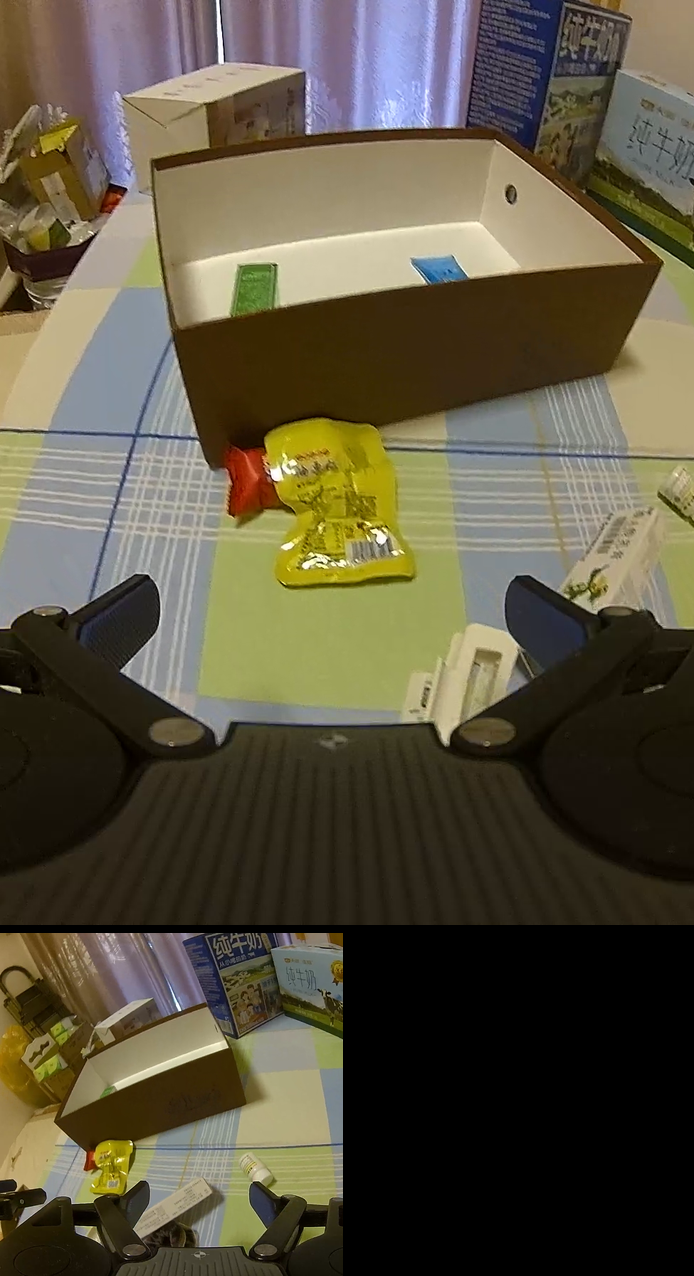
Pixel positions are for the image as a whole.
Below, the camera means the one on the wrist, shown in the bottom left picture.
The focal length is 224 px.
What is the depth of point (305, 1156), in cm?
28.8
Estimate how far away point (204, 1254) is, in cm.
5.6
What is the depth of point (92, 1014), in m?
1.559
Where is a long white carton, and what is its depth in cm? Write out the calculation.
Position in the image: (176, 1204)
Opposite edges: (165, 1198), (177, 1217)
Size in the image = √((177 − 165)² + (1217 − 1198)²) = 22 px
True size ≈ 2.7 cm
Distance = focal length × true size ÷ size in the image = 224 × 2.7 ÷ 22 = 27.5 cm
